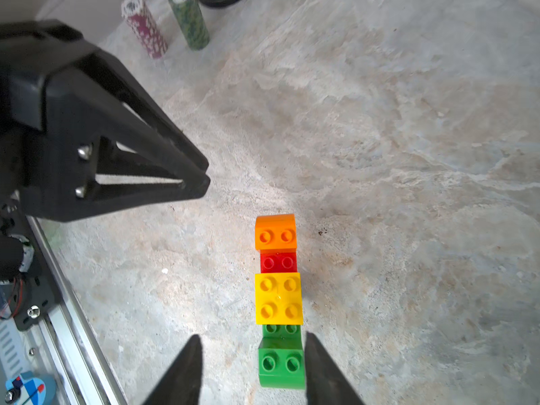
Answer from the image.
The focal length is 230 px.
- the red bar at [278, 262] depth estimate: 17.3 cm
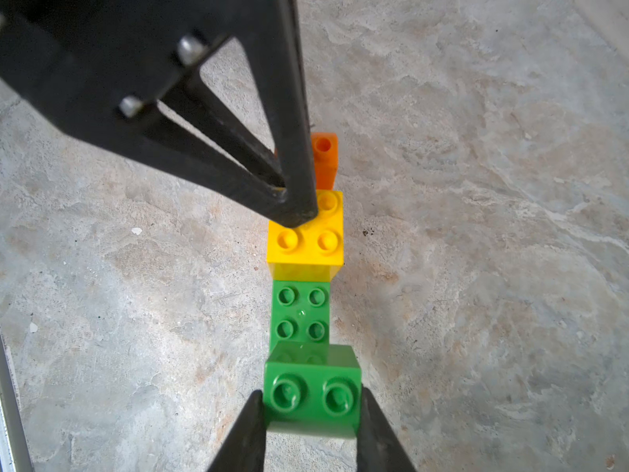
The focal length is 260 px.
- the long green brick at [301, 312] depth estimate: 11.7 cm
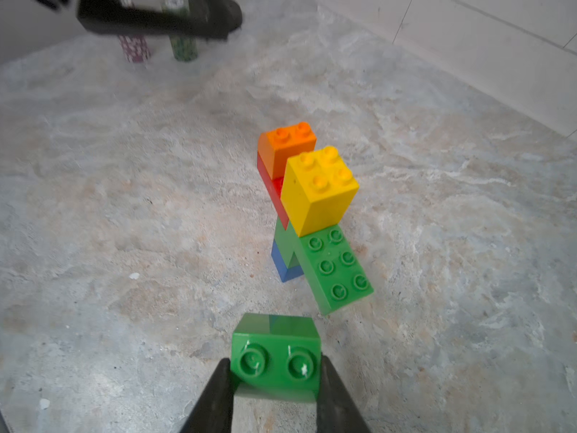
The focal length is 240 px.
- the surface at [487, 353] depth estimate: 24.6 cm
